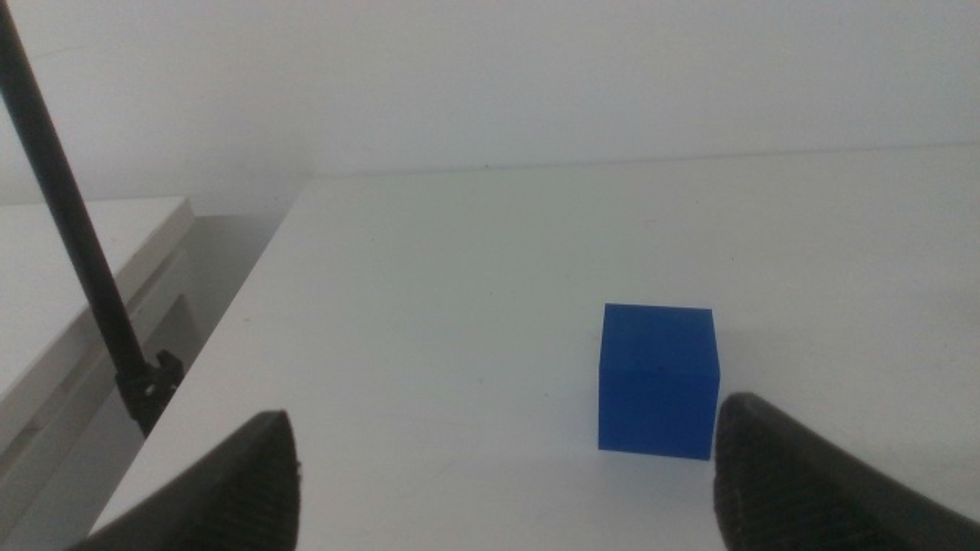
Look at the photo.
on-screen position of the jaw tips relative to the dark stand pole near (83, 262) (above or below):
Below.
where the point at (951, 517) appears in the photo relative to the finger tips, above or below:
Below.
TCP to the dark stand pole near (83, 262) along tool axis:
29.6 centimetres.
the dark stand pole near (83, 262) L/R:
Left.
